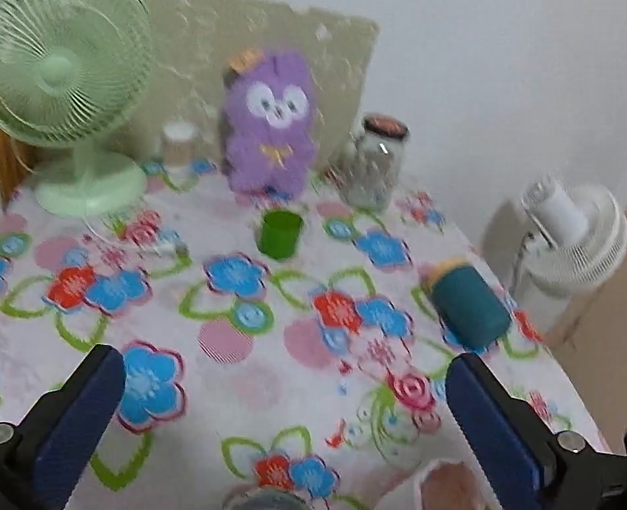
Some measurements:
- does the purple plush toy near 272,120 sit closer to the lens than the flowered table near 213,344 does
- no
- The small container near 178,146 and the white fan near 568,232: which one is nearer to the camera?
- Of the white fan near 568,232 and the small container near 178,146, the one nearer the lens is the small container.
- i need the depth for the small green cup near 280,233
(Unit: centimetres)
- Measured from the camera, the small green cup near 280,233 is 48 centimeters away.
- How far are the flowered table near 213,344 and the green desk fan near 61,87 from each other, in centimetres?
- Going straight from the flowered table near 213,344 to the green desk fan near 61,87 covers 31 centimeters.
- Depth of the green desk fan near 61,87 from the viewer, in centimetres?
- From where the picture was taken, the green desk fan near 61,87 is about 33 centimeters away.
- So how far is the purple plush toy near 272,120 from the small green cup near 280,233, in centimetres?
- As the crow flies, the purple plush toy near 272,120 to the small green cup near 280,233 is 19 centimeters.
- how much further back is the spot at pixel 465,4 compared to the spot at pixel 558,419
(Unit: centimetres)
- Seen from the camera, the spot at pixel 465,4 lies further off than the spot at pixel 558,419 by about 22 centimeters.
